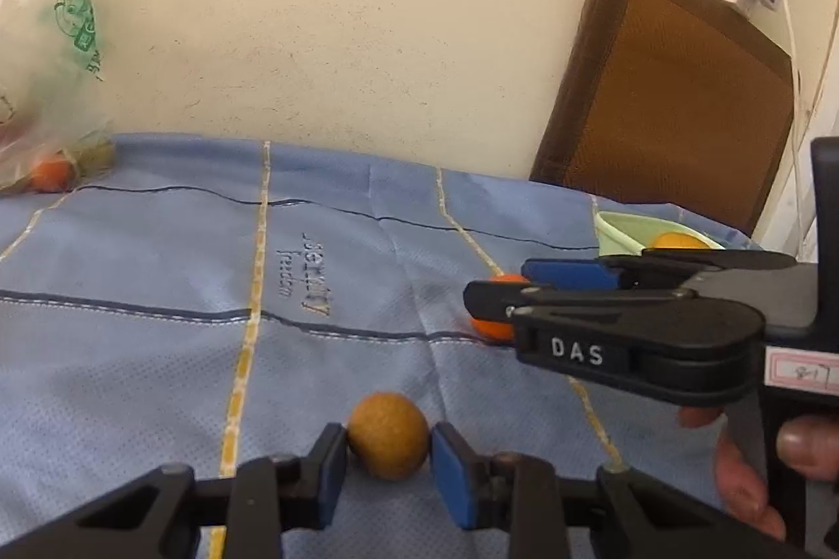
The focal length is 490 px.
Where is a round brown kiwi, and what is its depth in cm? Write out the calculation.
Position in the image: (387, 435)
Endpoints: (387, 392), (387, 480)
Apparent size = 480 - 392 = 88 px
Real size: about 2.8 cm
Depth = focal length * real size / apparent size = 490 * 2.8 / 88 = 15.6 cm
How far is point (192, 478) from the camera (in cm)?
9.0
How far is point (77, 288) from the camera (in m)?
0.206
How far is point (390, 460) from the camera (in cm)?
14.7
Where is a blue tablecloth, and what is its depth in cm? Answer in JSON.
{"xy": [121, 330], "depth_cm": 19.1}
